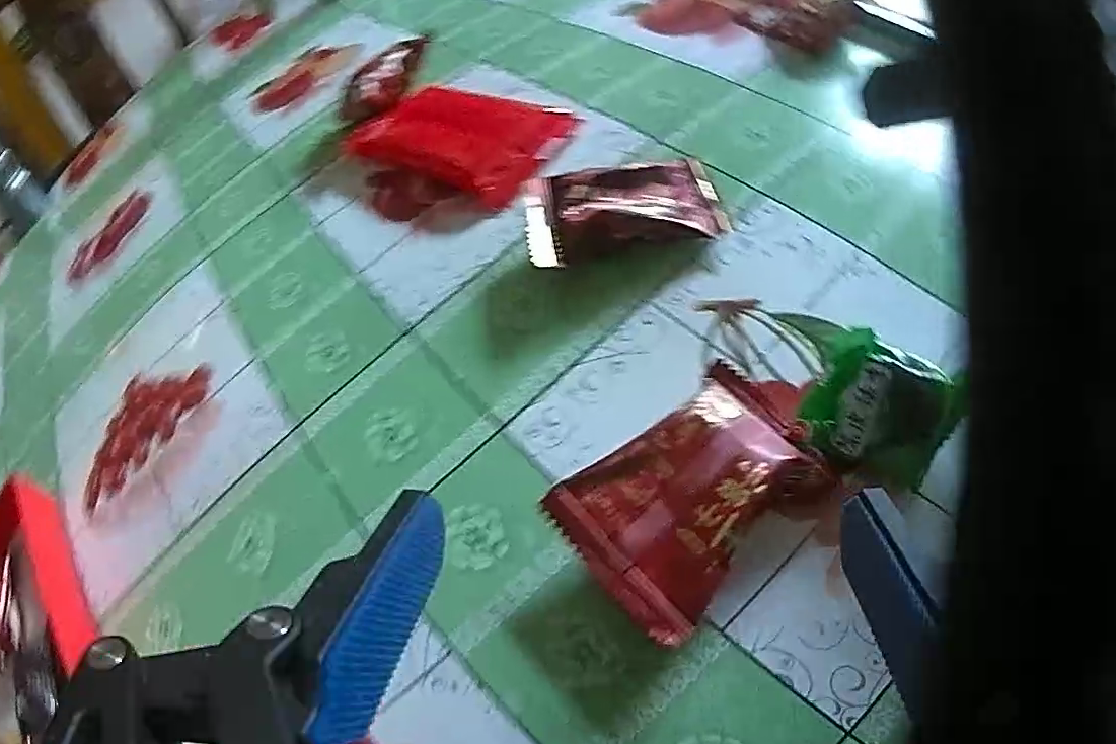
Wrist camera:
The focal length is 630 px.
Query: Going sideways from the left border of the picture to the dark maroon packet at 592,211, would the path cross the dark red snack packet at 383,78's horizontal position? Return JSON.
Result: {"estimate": "yes"}
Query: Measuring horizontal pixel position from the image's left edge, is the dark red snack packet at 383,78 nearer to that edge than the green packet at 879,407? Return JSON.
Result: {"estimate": "yes"}
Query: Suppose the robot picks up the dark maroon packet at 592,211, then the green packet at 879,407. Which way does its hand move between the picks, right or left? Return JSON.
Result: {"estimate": "right"}
